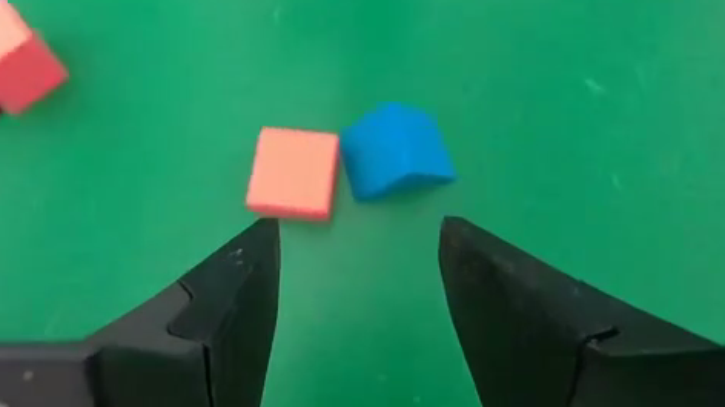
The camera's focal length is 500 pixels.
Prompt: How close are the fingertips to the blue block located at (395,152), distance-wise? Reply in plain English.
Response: Distance is 7.4 cm.

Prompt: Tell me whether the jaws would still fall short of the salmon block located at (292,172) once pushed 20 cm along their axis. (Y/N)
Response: N.

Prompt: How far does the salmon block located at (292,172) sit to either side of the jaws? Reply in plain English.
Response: My estimate is 2.0 cm to the left.

